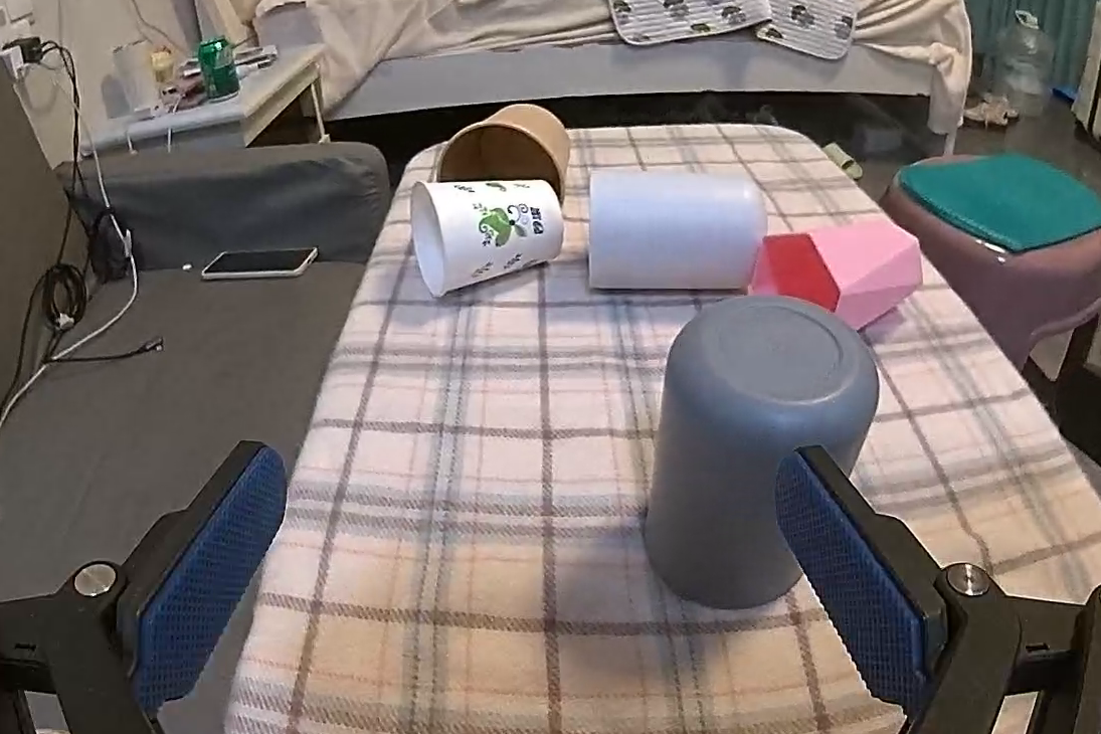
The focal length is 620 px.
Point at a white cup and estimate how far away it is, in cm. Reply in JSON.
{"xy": [470, 229], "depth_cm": 35.2}
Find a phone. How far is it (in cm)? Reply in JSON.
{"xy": [235, 261], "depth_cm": 81.7}
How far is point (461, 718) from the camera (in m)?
0.171
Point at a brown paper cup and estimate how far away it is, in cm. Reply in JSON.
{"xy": [520, 139], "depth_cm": 41.1}
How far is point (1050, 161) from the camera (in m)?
1.672
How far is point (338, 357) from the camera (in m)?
0.342
